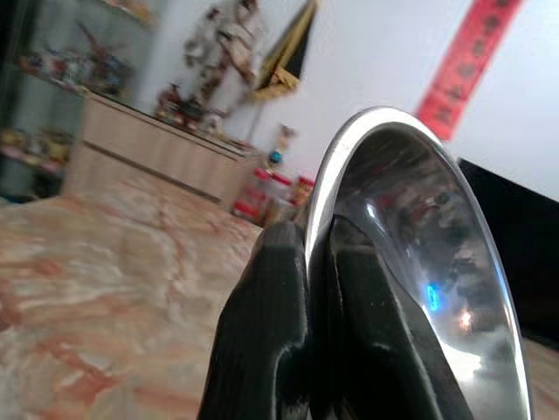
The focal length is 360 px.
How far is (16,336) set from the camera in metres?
0.362

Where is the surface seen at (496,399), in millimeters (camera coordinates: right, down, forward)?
(111, 97, 183)

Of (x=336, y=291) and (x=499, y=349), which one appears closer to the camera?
(x=336, y=291)

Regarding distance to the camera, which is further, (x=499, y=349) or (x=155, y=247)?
(x=155, y=247)

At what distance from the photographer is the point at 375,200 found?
0.585ft

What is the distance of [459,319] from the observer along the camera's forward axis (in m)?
0.205

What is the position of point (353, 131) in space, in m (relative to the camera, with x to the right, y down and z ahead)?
(0.021, -0.024, 0.107)

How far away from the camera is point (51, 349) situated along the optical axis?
36.4 cm

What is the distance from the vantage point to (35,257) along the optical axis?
0.499 meters

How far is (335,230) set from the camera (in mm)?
85

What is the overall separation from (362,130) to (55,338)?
0.412 meters

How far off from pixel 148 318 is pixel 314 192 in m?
0.457

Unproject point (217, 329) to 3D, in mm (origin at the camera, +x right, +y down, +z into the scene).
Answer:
(-12, 21, 64)

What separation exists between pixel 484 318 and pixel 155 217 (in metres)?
0.778

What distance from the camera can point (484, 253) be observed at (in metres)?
0.203

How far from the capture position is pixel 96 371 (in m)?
0.363

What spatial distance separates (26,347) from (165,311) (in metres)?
0.179

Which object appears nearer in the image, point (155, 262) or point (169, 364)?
point (169, 364)

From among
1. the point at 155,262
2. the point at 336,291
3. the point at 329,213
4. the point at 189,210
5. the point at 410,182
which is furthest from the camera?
the point at 189,210

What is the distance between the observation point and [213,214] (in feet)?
3.520

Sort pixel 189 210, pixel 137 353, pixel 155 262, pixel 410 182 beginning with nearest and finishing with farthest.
pixel 410 182 < pixel 137 353 < pixel 155 262 < pixel 189 210

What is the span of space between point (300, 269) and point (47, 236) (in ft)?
2.050

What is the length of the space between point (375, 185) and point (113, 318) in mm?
407
